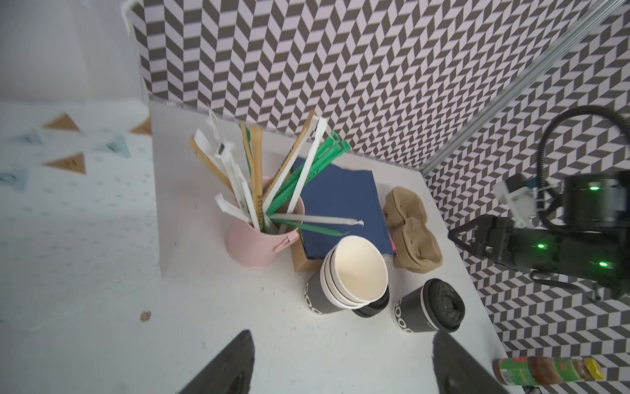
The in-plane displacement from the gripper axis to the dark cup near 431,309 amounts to 17.0 cm right and 22.9 cm down.
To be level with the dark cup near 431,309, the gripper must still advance 21.1 cm.
